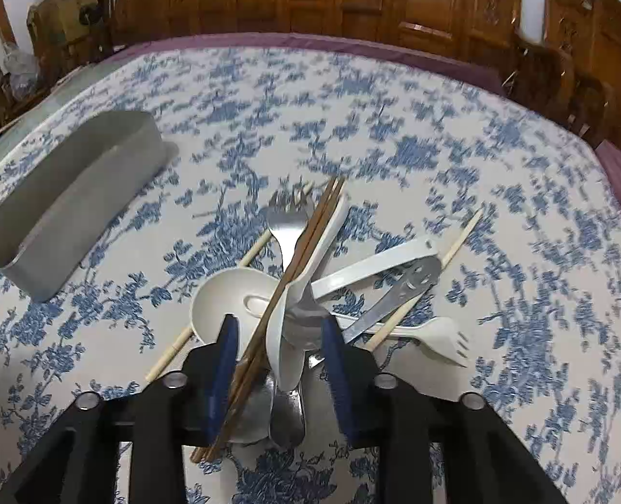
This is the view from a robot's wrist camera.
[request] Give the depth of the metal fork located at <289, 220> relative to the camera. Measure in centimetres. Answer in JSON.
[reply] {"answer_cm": 22.1}
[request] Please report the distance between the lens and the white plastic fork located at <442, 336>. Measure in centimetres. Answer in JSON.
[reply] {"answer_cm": 15.3}
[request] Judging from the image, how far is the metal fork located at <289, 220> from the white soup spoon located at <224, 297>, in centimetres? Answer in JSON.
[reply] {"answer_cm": 8.1}
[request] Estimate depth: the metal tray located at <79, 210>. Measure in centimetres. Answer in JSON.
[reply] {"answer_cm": 18.8}
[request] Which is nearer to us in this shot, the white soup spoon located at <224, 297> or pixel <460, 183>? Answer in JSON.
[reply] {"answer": "white soup spoon located at <224, 297>"}
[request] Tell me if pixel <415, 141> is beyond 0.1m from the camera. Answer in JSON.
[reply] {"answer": true}
